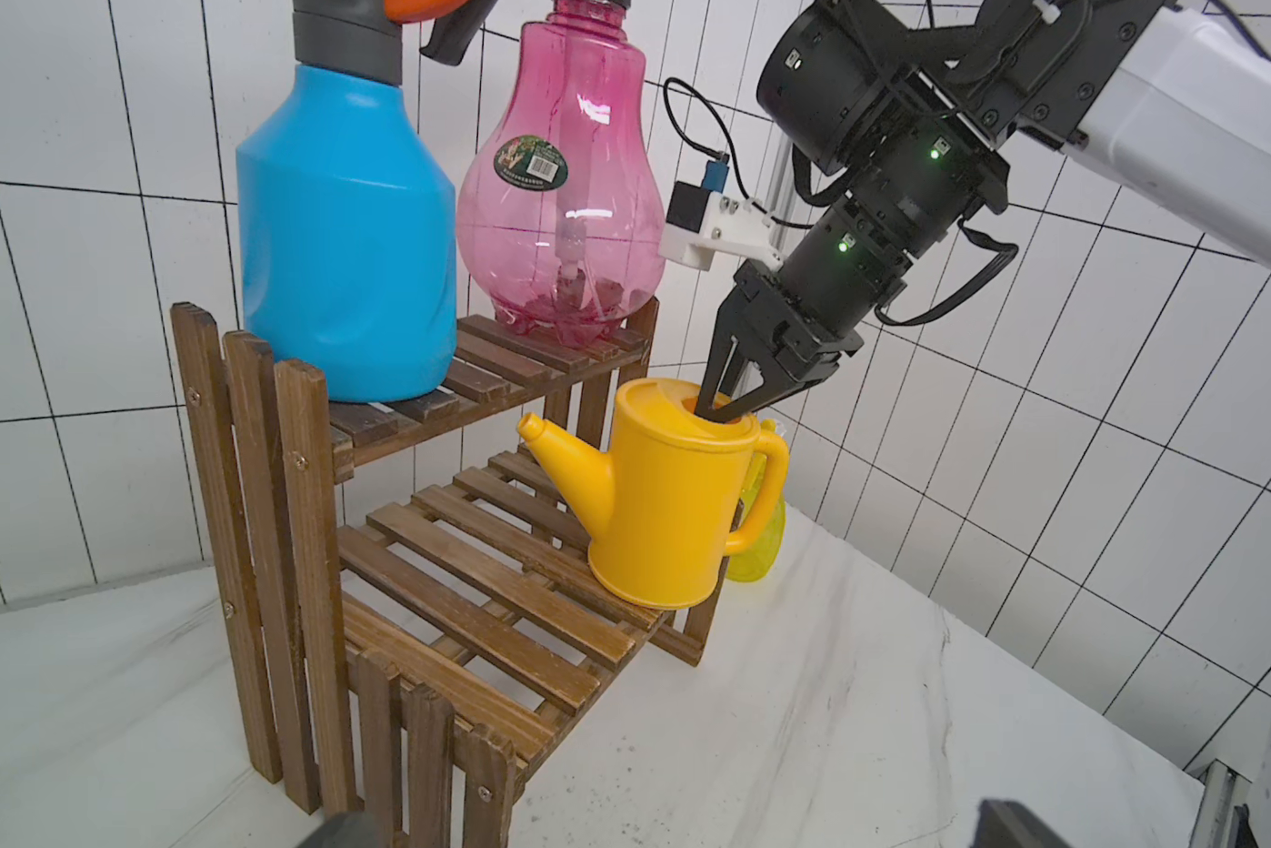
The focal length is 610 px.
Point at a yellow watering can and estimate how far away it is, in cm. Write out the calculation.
Pixel: (662, 502)
Opposite edges: (623, 384), (721, 567)
Size in the image = √((721 - 623)² + (567 - 384)²) = 208 px
Physical size ≈ 12.1 cm
Depth = focal length × physical size / size in the image = 610 × 12.1 / 208 = 35.5 cm
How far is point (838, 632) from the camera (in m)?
0.655
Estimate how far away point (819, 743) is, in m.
0.527
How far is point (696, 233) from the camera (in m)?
0.342
